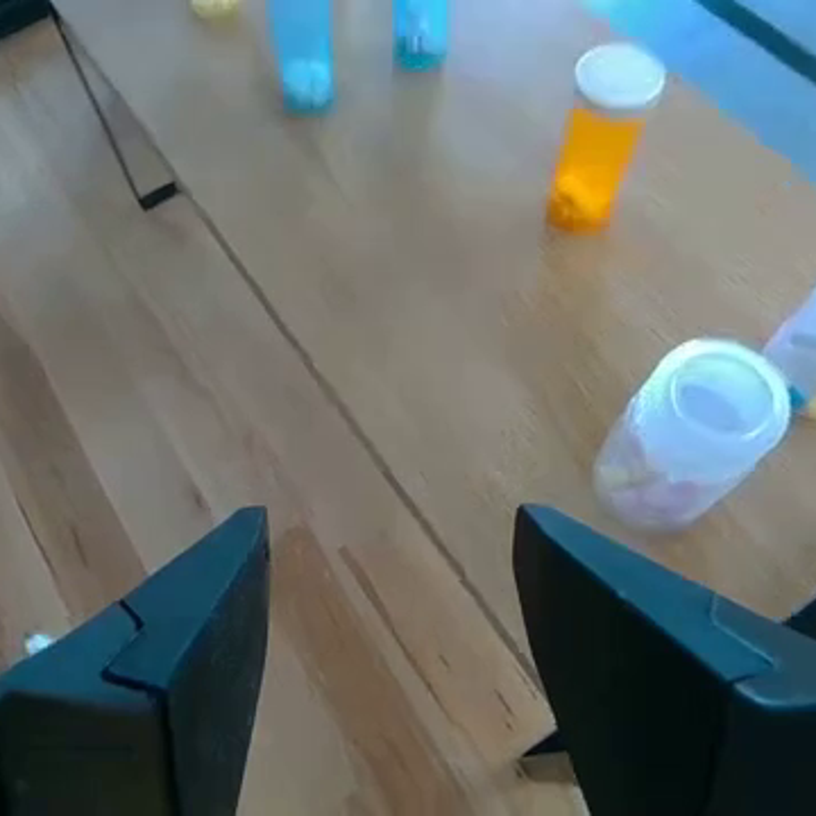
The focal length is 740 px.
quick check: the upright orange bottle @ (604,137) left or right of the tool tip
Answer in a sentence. To line up with the upright orange bottle @ (604,137), the gripper must shift right.
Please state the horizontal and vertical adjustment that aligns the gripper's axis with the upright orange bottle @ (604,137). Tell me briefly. The gripper should go 7.3 cm right and 5.5 cm up.
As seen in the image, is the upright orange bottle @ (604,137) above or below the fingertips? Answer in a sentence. The upright orange bottle @ (604,137) appears above the fingertips in the image.
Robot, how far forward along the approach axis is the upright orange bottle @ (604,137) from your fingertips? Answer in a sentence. The forward offset of the upright orange bottle @ (604,137) from the gripper's fingertips along the gripper's axis is 14.8 cm.
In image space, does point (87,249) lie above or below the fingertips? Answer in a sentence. In the image, point (87,249) is above the fingertips.
